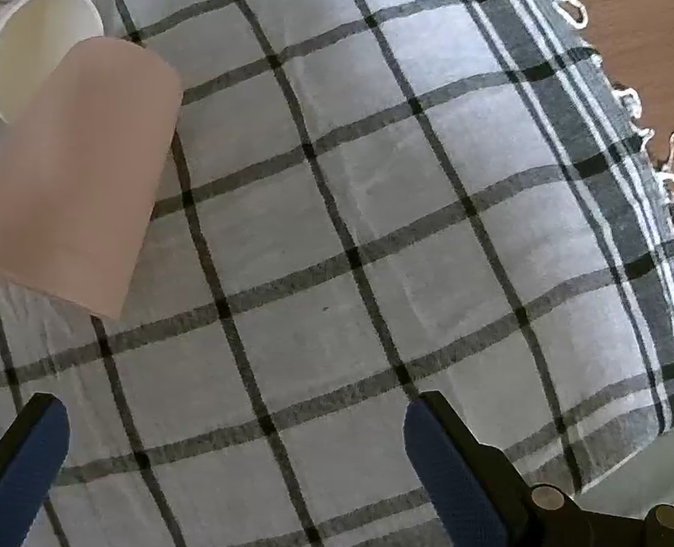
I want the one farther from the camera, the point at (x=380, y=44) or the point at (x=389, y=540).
the point at (x=380, y=44)
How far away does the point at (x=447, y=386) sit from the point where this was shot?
The camera is 19.9 cm from the point at (x=447, y=386).
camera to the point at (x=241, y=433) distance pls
19.3 cm from the camera.
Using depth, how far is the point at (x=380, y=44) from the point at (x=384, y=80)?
I'd say 2.3 cm.
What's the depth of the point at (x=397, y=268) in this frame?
Depth: 20.7 cm.
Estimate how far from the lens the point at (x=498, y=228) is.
Roughly 21.1 cm.
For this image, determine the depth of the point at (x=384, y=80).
About 22.2 cm.
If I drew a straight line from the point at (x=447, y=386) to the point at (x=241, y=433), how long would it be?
I get 8.9 cm.
